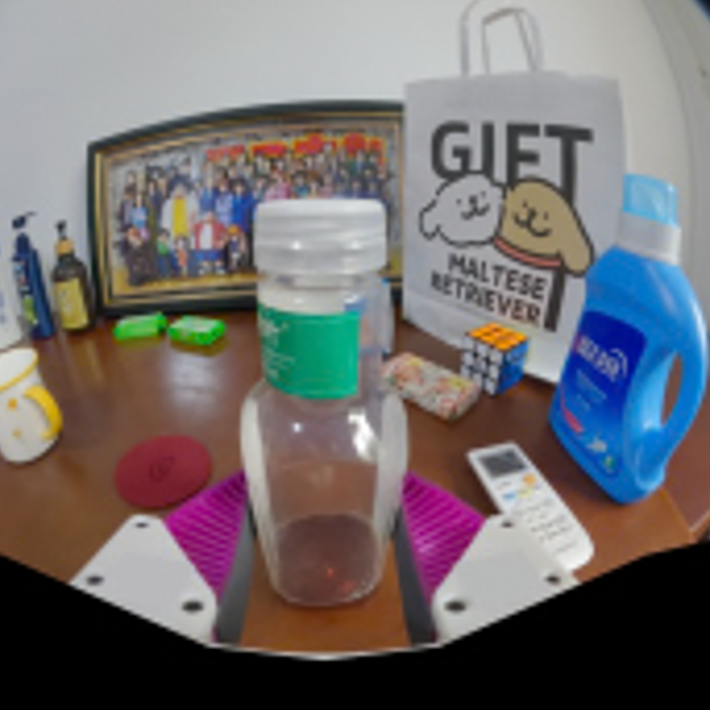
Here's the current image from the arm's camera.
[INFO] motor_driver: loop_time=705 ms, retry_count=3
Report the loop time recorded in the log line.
705 ms
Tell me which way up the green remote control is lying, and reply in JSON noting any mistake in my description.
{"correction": "The remote control is white, not green.", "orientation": "It lies with its screen and buttons facing up."}
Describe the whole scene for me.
A brown tabletop holds assorted household items, including a mug, a puzzle cube, a remote control and several bottles. A framed group photo and a paper gift bag with cartoon dogs stand at the back against a pale wall. A gripper with magenta ridged pads reaches in from the bottom edge.
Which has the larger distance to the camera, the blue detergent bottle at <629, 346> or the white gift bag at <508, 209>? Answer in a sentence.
Of the blue detergent bottle at <629, 346> and the white gift bag at <508, 209>, the one with the larger depth is the white gift bag.
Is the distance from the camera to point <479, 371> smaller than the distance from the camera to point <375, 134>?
Yes.
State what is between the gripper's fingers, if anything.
A clear bottle with a green label is between the gripper's fingers.
